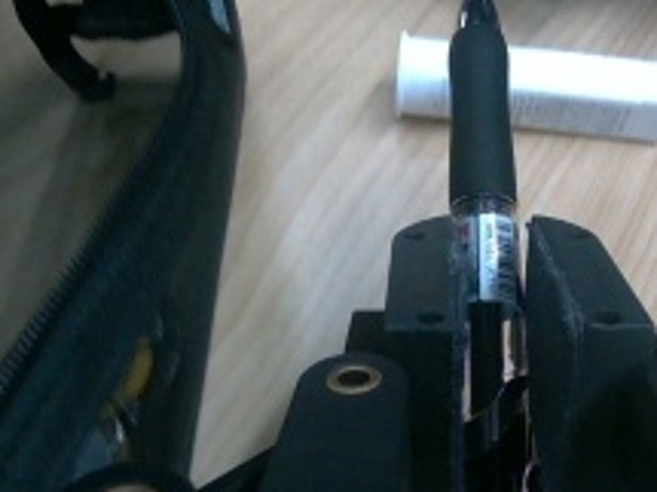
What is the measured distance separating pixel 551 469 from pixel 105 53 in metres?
0.223

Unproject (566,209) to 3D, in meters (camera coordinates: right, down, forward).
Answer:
(0.073, -0.011, 0.196)

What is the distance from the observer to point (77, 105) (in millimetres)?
237

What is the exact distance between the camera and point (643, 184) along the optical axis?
0.652 feet

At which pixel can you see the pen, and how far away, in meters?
(478, 117), 0.120 meters

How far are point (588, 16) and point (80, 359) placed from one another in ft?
0.735

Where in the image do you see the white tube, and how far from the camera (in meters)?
(536, 87), 0.200 meters

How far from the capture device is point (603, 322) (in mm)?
73

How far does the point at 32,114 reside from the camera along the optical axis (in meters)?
0.236

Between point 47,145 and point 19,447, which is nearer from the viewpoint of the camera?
point 19,447

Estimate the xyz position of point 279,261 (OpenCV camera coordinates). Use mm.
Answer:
(-13, 4, 195)

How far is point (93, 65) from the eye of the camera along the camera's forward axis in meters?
0.235

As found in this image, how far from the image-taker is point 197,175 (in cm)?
12.2

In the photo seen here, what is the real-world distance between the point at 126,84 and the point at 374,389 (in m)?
0.199

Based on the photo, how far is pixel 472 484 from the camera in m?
0.085

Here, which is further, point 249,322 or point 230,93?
point 249,322

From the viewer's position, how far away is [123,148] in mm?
224

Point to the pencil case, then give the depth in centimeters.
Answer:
(10, 288), 19.8 centimeters

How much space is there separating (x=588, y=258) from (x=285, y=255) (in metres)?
0.118

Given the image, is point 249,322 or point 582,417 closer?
point 582,417
